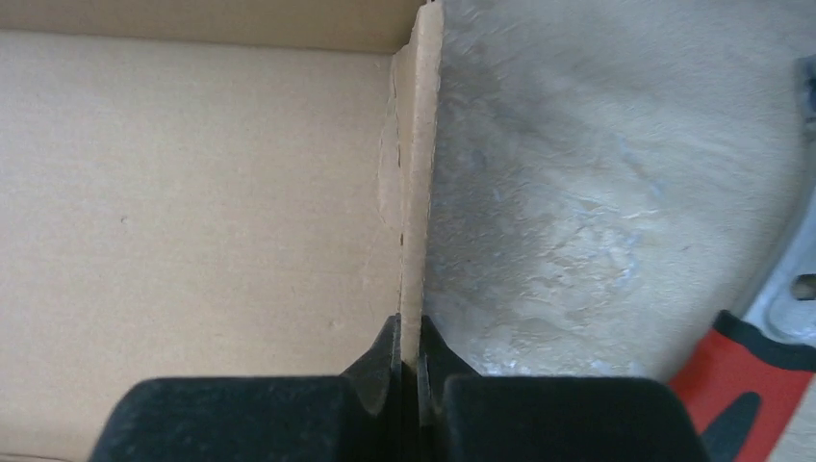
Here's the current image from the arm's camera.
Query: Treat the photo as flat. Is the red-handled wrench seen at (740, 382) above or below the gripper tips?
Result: Below.
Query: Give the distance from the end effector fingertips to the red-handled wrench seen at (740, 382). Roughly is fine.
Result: 10 centimeters.
